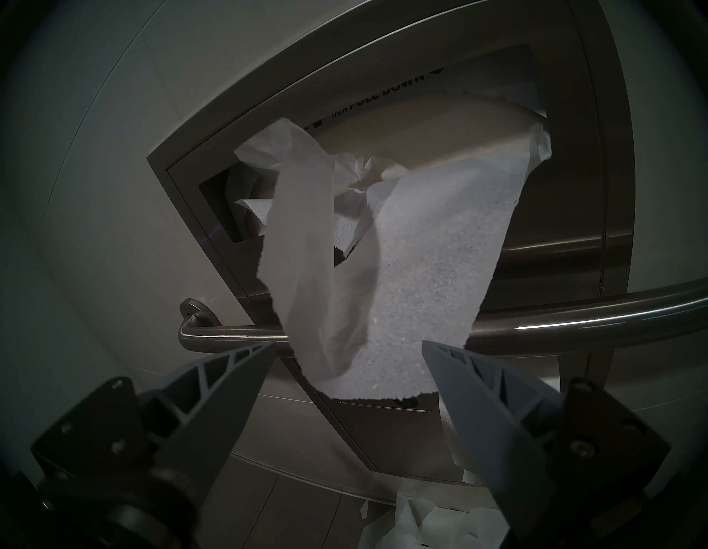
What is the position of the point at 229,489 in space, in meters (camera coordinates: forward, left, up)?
(1.005, 0.519, -0.938)

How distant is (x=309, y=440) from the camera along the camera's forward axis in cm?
64.6

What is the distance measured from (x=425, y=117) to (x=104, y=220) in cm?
52.7

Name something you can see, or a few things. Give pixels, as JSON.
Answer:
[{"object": "toilet seat cover", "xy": [383, 276]}]

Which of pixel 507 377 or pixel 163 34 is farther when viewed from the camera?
pixel 163 34

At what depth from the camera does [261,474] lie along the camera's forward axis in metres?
1.030

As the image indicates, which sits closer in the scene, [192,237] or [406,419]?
[192,237]

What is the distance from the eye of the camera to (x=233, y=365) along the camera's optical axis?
8.8 centimetres

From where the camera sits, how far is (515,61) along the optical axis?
0.150 metres

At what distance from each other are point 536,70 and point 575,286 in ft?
0.593

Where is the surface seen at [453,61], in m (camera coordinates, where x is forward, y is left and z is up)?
(0.151, -0.066, 0.134)

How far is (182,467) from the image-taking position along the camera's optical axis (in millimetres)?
57

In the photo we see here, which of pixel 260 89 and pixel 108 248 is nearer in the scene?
pixel 260 89

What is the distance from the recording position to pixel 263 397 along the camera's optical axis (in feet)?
1.884

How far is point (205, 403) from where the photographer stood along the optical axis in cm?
7.0

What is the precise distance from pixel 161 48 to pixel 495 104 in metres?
0.305

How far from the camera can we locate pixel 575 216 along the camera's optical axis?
181mm

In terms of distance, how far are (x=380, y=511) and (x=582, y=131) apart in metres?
1.072
